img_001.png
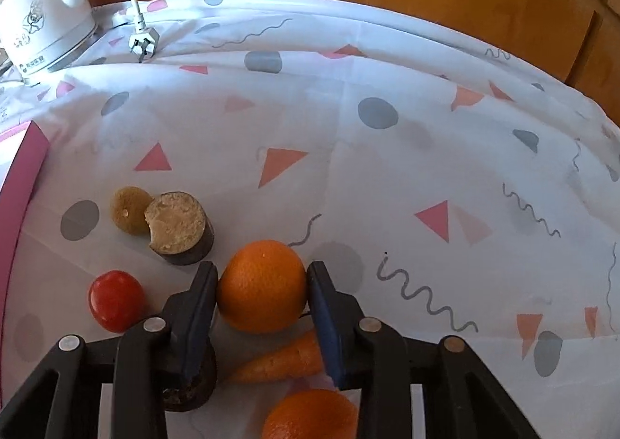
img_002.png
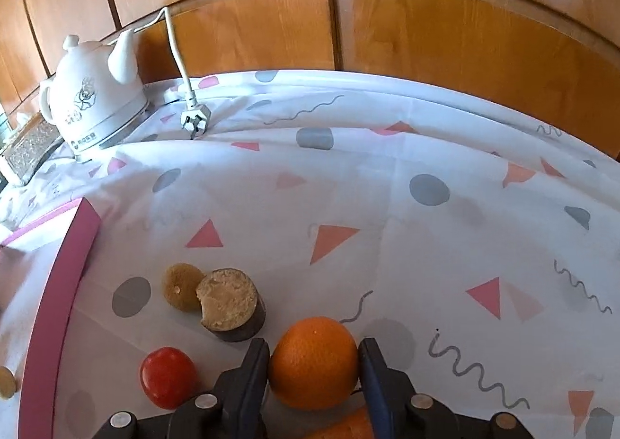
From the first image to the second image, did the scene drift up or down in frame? Down.
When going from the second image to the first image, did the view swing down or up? Down.
